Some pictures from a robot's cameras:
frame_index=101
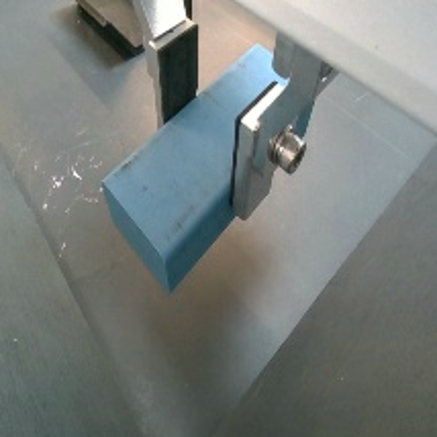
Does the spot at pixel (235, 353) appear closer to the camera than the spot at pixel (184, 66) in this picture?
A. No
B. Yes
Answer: A. No
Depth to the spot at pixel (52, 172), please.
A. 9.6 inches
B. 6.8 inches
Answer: A. 9.6 inches
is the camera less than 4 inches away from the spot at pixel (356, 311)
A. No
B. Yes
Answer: A. No
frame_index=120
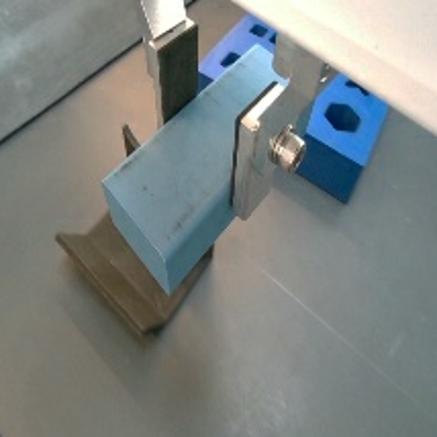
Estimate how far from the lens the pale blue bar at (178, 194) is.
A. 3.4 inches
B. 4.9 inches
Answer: B. 4.9 inches
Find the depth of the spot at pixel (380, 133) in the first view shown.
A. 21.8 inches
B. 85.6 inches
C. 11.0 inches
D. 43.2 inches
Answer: C. 11.0 inches
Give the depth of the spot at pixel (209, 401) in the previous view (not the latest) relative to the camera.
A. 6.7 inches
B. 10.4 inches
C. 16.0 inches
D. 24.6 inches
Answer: A. 6.7 inches
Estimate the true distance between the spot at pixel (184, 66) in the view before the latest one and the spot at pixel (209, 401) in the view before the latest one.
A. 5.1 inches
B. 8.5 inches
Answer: A. 5.1 inches
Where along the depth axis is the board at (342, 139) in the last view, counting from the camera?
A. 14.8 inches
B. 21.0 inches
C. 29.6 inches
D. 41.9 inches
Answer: A. 14.8 inches
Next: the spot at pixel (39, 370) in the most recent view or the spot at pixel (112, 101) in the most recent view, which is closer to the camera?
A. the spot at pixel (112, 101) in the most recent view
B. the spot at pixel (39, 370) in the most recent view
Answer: B. the spot at pixel (39, 370) in the most recent view
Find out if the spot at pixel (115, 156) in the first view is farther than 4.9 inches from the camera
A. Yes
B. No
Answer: A. Yes
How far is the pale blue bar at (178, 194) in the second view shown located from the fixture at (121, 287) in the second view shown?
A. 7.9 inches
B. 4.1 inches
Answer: A. 7.9 inches
